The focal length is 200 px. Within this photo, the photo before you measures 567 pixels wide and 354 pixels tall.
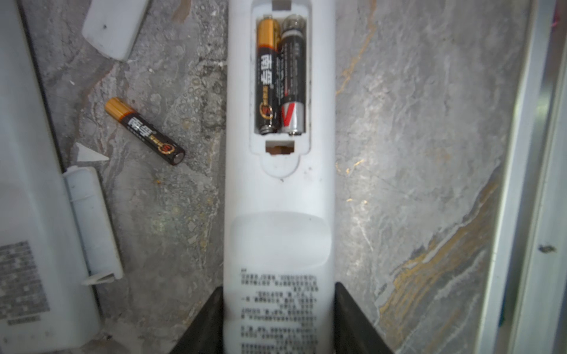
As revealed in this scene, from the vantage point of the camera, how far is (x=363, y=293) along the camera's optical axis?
0.11 metres

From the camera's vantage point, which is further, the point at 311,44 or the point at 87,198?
the point at 87,198

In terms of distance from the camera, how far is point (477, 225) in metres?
0.10

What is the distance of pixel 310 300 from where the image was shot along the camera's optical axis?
8.1 cm

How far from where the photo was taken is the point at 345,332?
74 millimetres

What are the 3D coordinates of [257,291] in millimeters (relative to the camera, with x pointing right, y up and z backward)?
(-8, -41, -81)

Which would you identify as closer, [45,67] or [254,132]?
[254,132]

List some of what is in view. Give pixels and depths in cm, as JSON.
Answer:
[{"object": "remote", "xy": [278, 214], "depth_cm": 8.2}]

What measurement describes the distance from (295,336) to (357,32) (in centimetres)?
13.5

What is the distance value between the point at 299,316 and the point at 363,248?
4.9 cm

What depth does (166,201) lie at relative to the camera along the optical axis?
111mm

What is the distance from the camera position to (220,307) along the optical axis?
83 mm

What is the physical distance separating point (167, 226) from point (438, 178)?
0.483 feet

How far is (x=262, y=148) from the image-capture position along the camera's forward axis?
3.34 inches

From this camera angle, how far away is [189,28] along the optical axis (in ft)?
0.34

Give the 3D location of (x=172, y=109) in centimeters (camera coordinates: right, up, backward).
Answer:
(-5.7, 3.7, -10.7)

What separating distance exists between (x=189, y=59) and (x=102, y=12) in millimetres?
46
